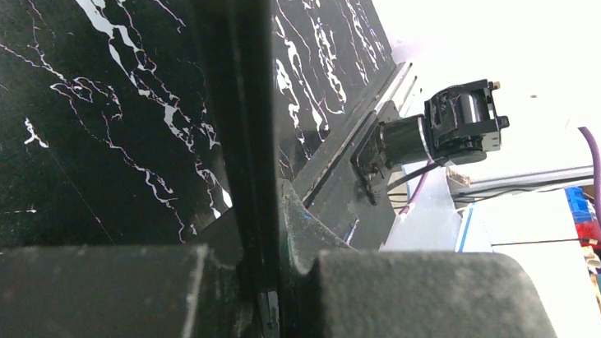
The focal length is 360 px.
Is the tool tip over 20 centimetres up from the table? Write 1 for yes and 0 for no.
0
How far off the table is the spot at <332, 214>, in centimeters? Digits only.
0.0
